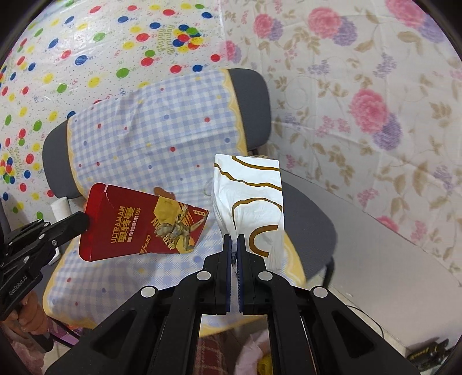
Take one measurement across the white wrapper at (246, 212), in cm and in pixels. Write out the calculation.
Actual span ≈ 5.9 cm
Endpoints: (214, 212), (283, 212)
Span in pixels = 283 − 214 = 69 px
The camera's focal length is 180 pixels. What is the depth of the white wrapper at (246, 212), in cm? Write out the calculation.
Depth = focal length × actual span ÷ span in pixels = 180 × 5.9 ÷ 69 = 15.4 cm
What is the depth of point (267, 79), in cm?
53.7
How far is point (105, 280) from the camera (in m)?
0.241
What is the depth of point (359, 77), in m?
0.271
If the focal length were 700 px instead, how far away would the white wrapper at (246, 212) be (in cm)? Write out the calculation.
Depth = focal length × actual span ÷ span in pixels = 700 × 5.9 ÷ 69 = 59.9 cm
